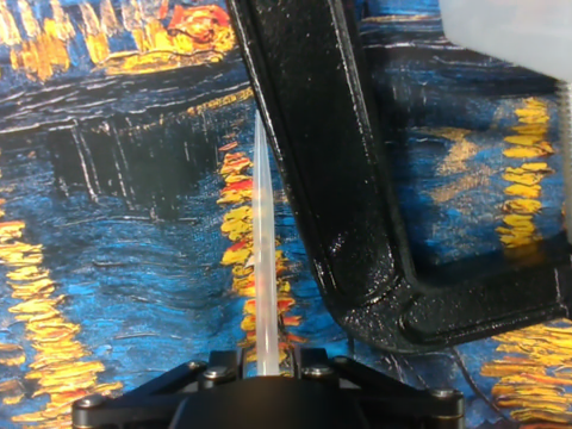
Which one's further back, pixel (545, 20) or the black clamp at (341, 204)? the black clamp at (341, 204)
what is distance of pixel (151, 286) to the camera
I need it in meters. 0.255 m
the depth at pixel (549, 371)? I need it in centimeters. 28.8 cm
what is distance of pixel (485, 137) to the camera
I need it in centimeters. 23.8 cm
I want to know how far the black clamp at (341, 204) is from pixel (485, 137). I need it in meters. 0.070 m
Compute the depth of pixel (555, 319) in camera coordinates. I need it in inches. 10.8 in
